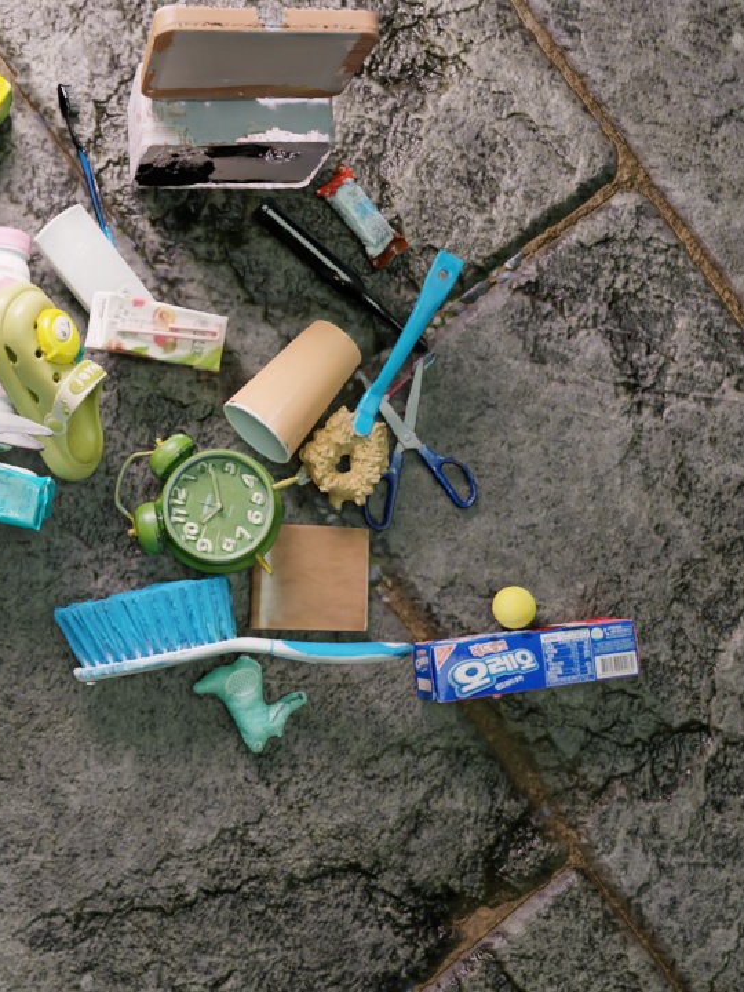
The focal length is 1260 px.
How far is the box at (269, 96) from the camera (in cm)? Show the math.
Edges: (135, 73), (358, 73)
True span parallel to the image plane ≈ 19.0 cm
Apparent span = 358 − 135 = 223 px
Distance from the camera = focal length × true span ÷ apparent span = 1260 × 19.0 ÷ 223 = 107.4 cm
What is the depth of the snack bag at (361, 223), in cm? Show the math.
Edges: (330, 177), (394, 257)
True span parallel to the image plane ≈ 9.8 cm
Apparent span = √((394 − 330)² + (257 − 177)²) = 102 px
Distance from the camera = focal length × true span ÷ apparent span = 1260 × 9.8 ÷ 102 = 121.1 cm
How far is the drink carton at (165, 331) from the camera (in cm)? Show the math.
Edges: (89, 318), (224, 344)
True span parallel to the image plane ≈ 12.5 cm
Apparent span = √((224 − 89)² + (344 − 318)²) = 137 px
Distance from the camera = focal length × true span ÷ apparent span = 1260 × 12.5 ÷ 137 = 115.0 cm
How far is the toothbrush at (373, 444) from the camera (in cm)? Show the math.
Edges: (301, 482), (427, 358)
True span parallel to the image plane ≈ 16.9 cm
Apparent span = √((427 − 301)² + (482 − 358)²) = 177 px
Distance from the camera = focal length × true span ÷ apparent span = 1260 × 16.9 ÷ 177 = 120.3 cm
